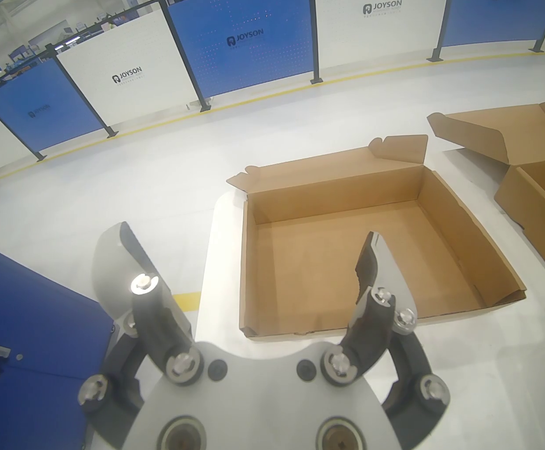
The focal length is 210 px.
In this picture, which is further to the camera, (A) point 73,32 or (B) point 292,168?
(A) point 73,32

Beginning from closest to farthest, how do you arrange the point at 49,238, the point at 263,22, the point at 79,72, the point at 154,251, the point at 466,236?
the point at 466,236
the point at 154,251
the point at 49,238
the point at 263,22
the point at 79,72

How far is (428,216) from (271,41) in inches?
114.76

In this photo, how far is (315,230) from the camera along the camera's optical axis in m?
0.39

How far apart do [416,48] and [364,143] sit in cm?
204.9

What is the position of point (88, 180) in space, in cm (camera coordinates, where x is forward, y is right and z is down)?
(230.8, -217.2, -52.4)

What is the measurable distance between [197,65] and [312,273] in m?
3.13

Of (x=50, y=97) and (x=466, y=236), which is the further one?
(x=50, y=97)

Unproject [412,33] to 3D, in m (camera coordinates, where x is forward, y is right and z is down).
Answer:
(2.342, 1.679, -2.290)

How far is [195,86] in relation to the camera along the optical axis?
2.67 meters

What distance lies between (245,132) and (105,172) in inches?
68.34

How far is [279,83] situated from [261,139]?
50.09 inches

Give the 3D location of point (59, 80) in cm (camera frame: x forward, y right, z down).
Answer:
(234.8, -274.0, -185.8)

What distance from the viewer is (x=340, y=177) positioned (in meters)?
0.37

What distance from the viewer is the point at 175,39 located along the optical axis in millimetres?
2233

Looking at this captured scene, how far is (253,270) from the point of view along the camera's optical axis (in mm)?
322

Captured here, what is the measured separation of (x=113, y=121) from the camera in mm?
2901

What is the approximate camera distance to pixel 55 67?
222.5cm

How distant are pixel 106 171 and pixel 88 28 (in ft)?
5.37

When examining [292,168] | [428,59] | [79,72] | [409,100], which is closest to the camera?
[292,168]

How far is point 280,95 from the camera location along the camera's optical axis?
8.904 feet

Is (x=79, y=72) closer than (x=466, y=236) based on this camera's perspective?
No

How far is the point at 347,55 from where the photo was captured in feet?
8.28
